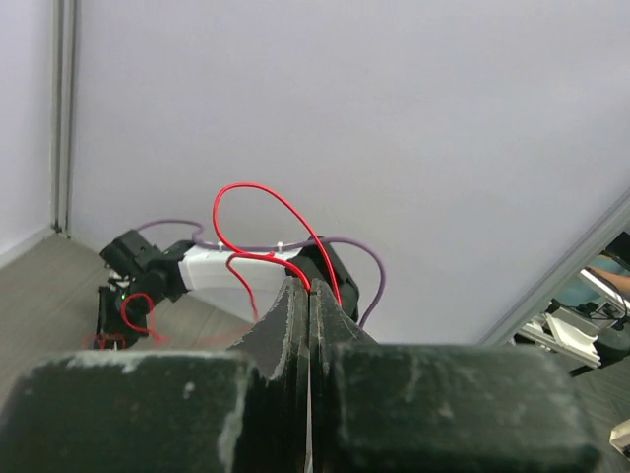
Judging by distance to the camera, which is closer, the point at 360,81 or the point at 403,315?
the point at 360,81

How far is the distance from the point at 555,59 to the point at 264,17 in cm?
45.9

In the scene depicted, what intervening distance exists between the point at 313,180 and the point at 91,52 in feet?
1.558

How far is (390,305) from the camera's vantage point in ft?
2.846

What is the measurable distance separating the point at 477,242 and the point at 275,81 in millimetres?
486

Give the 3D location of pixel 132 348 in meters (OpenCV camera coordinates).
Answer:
(-0.325, 0.194, 0.679)

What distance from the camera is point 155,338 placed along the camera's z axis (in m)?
0.775

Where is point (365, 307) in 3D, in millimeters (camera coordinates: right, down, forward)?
(114, 158, 885)

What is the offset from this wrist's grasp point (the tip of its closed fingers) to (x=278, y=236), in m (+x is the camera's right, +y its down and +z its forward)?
(-0.078, -0.024, 0.682)

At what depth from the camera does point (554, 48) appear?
22.54 inches

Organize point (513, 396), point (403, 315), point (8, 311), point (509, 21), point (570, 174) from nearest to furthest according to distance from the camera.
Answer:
point (513, 396)
point (509, 21)
point (570, 174)
point (8, 311)
point (403, 315)

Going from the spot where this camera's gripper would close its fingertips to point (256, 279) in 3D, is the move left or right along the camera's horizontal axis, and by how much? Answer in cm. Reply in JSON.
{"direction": "left", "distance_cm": 7.7}

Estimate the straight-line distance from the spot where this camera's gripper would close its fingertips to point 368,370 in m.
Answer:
0.117

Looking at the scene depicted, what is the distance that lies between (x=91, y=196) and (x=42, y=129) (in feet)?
0.559

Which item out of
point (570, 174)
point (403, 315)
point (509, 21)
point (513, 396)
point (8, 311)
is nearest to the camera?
point (513, 396)

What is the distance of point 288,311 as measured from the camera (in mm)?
104

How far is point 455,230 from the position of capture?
29.42 inches

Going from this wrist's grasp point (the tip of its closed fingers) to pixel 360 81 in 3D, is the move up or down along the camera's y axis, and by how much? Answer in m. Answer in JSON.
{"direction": "up", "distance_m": 0.282}

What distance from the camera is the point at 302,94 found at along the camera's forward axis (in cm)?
67.5

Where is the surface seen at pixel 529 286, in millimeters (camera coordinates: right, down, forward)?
(432, 97, 778)

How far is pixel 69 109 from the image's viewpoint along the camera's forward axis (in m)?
0.758

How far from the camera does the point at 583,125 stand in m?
0.614

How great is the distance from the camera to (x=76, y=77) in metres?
0.735

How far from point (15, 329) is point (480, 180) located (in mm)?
873

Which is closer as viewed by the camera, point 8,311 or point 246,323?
point 8,311

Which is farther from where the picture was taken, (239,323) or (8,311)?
(239,323)

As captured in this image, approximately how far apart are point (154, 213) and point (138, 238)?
264mm
